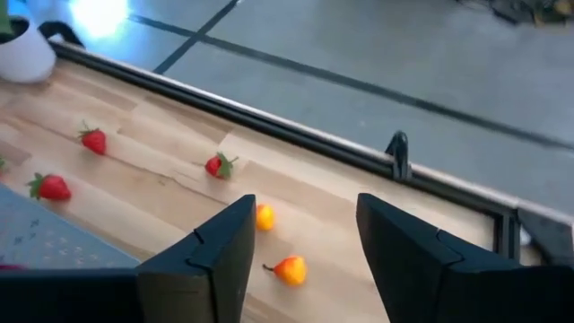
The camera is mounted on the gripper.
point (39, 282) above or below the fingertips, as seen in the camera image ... Below.
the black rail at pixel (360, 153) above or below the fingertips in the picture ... Above.
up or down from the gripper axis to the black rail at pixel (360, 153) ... Down.
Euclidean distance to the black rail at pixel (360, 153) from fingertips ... 333 millimetres.
